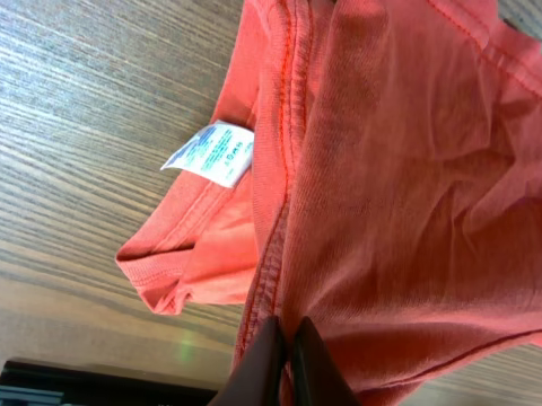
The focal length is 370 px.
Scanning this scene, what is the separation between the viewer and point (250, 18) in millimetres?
132

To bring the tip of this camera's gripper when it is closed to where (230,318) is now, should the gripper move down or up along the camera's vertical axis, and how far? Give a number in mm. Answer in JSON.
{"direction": "down", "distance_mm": 52}

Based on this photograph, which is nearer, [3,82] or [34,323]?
[3,82]

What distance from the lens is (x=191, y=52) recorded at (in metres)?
0.142

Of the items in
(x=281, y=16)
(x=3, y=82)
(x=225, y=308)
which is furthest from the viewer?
(x=225, y=308)

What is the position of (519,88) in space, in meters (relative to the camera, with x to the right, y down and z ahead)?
(0.111, -0.051, 0.157)

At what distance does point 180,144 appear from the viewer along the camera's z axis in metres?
0.170

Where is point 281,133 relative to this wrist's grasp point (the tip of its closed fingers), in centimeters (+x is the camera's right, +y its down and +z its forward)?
(0.0, -6.1, 4.8)

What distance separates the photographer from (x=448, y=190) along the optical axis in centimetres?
17.2

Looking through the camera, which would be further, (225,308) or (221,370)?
(221,370)

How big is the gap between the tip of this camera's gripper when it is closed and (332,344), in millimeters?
76

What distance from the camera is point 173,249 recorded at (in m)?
0.211

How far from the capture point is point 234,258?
0.202 metres

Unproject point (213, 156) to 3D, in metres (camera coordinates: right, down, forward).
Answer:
(-0.025, -0.021, 0.164)

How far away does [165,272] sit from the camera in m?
0.216

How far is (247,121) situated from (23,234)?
145 mm

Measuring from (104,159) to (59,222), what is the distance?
0.180 feet

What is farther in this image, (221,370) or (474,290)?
(221,370)

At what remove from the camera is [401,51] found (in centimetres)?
14.0

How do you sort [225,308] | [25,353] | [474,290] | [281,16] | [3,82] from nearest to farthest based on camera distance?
[281,16] < [3,82] < [474,290] < [225,308] < [25,353]

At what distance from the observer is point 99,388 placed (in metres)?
0.330

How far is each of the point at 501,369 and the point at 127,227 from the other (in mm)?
401

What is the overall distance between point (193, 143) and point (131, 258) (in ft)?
0.306

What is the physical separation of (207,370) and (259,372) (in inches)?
11.91

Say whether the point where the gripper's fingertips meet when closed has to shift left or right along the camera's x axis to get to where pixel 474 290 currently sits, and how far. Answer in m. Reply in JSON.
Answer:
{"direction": "right", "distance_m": 0.102}

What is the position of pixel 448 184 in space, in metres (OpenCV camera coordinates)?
(0.086, -0.009, 0.171)

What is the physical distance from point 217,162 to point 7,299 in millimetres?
189
